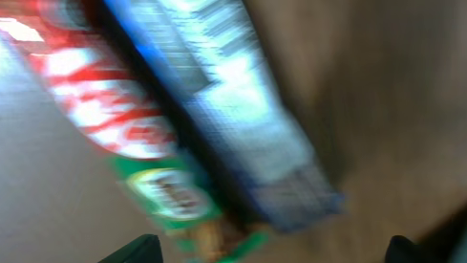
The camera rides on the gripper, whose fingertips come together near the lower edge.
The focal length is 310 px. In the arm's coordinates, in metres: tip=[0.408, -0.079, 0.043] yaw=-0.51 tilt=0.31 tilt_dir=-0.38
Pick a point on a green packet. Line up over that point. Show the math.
Green packet: at (171, 194)
Spot straight below the gripper: (243, 195)
Gap right in the picture ≈ -0.027 m
Gap up in the picture ≈ 0.007 m
Picture right, in the arm's axes = (cos(yaw), sin(yaw)) = (cos(-0.51), sin(-0.51)) = (0.873, -0.488)
Picture up, in the arm's axes = (-sin(yaw), cos(yaw)) = (0.488, 0.873)
Move = gap right × picture right + gap up × picture up = -0.027 × (0.873, -0.488) + 0.007 × (0.488, 0.873) = (-0.020, 0.019) m
Goal = tip + move = (0.408, -0.079) + (-0.020, 0.019) = (0.388, -0.060) m
Distance to move = √((-0.020)² + 0.019²) = 0.028 m
Lined up already (within 0.02 m)? 0.028 ≥ 0.02, so no
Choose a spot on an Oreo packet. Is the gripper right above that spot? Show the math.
Oreo packet: at (178, 13)
Spot straight below the gripper: (243, 195)
Gap right in the picture ≈ -0.019 m
Gap up in the picture ≈ 0.066 m
Picture right, in the arm's axes = (cos(yaw), sin(yaw)) = (cos(-0.51), sin(-0.51)) = (0.873, -0.488)
Picture up, in the arm's axes = (-sin(yaw), cos(yaw)) = (0.488, 0.873)
Move = gap right × picture right + gap up × picture up = -0.019 × (0.873, -0.488) + 0.066 × (0.488, 0.873) = (0.016, 0.067) m
Goal = tip + move = (0.408, -0.079) + (0.016, 0.067) = (0.424, -0.012) m
Distance to move = √(0.016² + 0.067²) = 0.069 m
Lined up (within 0.02 m)? 0.069 ≥ 0.02, so no
